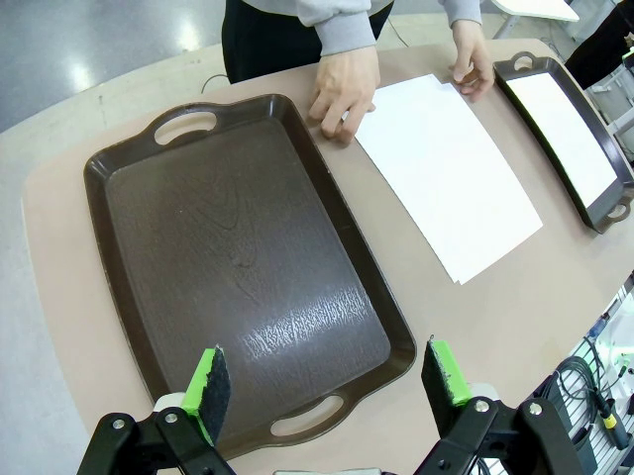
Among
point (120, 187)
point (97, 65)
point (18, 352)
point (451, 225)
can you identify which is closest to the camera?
point (120, 187)

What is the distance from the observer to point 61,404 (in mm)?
1001

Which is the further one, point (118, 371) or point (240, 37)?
point (240, 37)

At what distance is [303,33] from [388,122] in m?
0.254

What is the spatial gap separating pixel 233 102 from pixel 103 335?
13.82 inches

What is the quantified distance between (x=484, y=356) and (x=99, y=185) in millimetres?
544

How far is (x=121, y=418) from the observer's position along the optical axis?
8.3cm

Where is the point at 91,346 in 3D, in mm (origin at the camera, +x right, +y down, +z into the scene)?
(-259, 121, 344)

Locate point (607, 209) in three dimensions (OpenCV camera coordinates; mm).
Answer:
(597, -66, 559)

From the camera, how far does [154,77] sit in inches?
57.04

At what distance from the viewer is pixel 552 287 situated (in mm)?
480

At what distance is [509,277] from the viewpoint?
468 mm

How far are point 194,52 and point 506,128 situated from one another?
1.534 metres

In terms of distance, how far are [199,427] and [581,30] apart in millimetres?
3968

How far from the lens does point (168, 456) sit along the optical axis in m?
0.086

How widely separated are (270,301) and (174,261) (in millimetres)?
119

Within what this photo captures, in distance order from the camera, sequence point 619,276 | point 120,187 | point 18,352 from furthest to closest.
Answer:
point 18,352 > point 619,276 > point 120,187

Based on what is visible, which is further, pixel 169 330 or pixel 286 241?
pixel 286 241

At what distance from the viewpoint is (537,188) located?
0.533m

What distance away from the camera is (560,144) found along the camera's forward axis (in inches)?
22.81

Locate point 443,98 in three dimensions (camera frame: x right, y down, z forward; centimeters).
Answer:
(21.4, -24.2, 54.7)

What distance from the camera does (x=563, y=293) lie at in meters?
0.482
